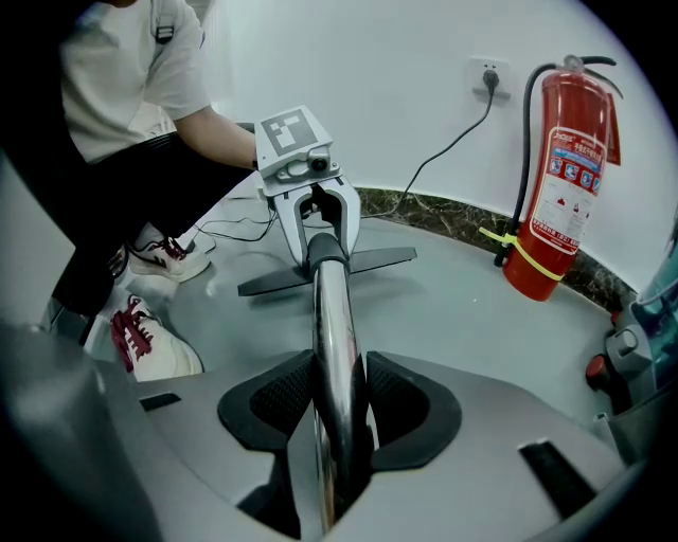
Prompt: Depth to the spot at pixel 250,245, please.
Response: Looks like 464 millimetres.

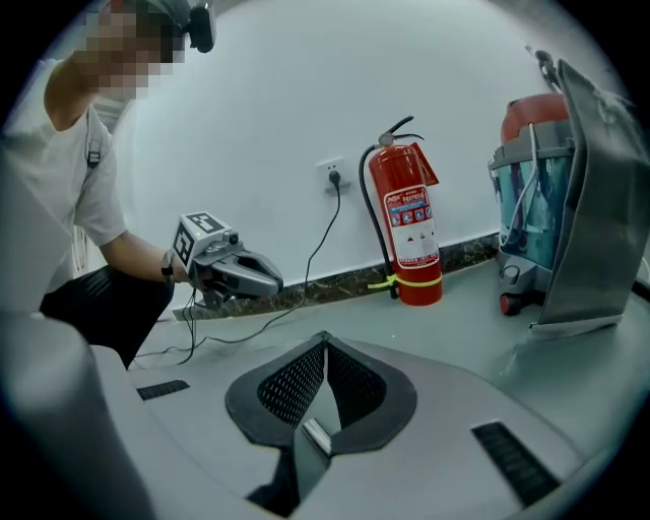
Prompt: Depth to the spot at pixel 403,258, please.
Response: Looks like 376 millimetres.

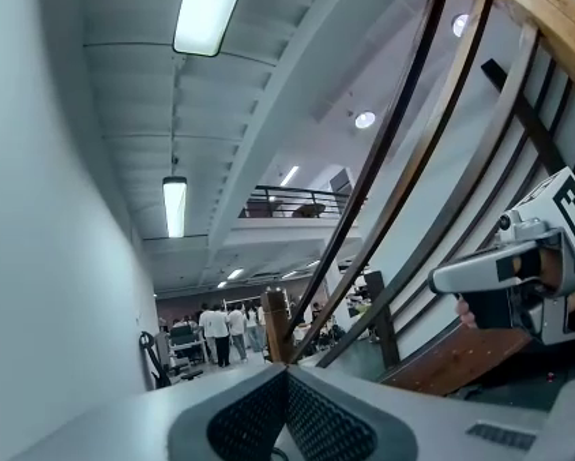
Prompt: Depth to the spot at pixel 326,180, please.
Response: Looks like 6173 millimetres.

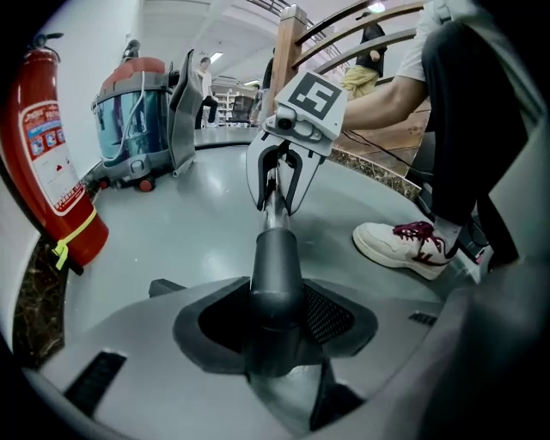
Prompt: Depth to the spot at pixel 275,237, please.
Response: Looks like 110 millimetres.

